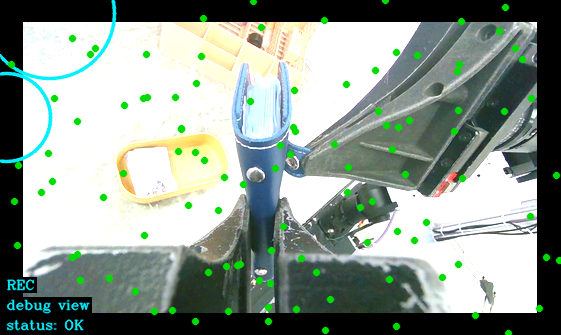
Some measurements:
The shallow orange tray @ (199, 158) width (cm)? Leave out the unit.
10.8
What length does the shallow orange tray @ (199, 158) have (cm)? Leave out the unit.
19.5
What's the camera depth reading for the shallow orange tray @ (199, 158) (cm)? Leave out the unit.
52.6
